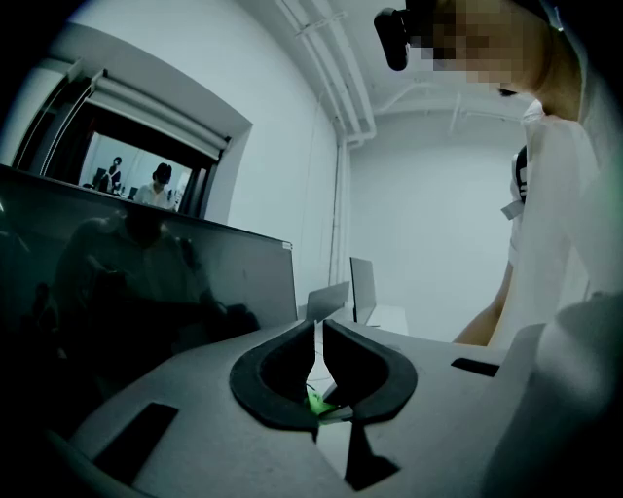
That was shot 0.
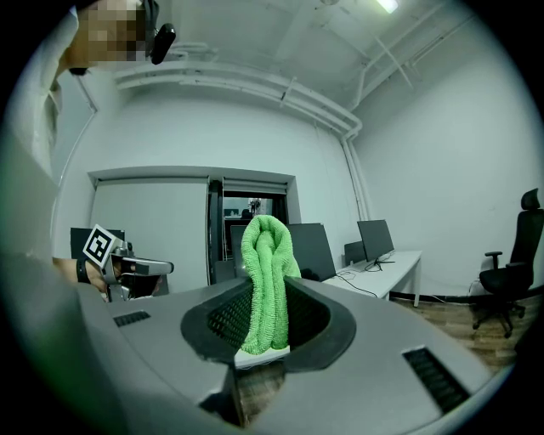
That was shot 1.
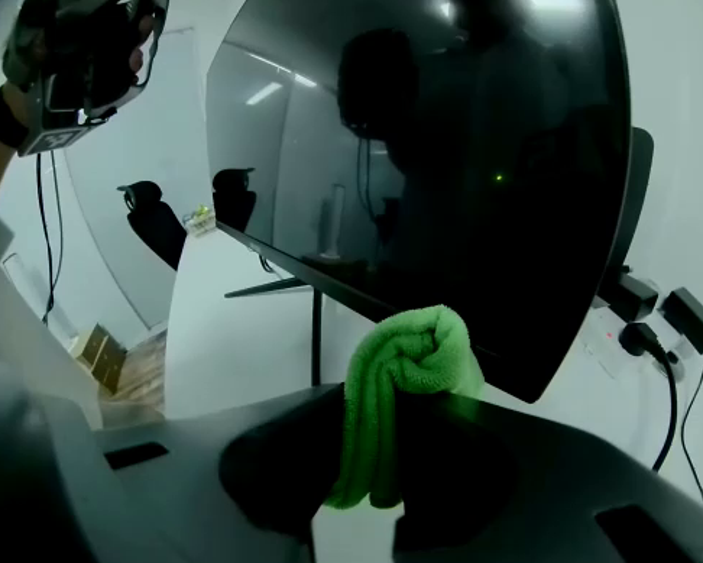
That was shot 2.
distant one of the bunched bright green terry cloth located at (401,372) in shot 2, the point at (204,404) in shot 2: point at (204,404) in shot 2
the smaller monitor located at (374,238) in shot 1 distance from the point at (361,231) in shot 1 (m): 0.21
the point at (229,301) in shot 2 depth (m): 0.40
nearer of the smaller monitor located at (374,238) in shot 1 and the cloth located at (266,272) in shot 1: cloth
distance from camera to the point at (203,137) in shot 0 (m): 0.50
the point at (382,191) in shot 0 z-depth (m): 1.62
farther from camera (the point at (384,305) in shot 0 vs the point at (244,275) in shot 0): point at (384,305) in shot 0
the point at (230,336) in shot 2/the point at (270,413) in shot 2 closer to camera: point at (270,413) in shot 2
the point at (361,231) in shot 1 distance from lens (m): 1.00
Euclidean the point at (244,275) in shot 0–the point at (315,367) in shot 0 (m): 0.58
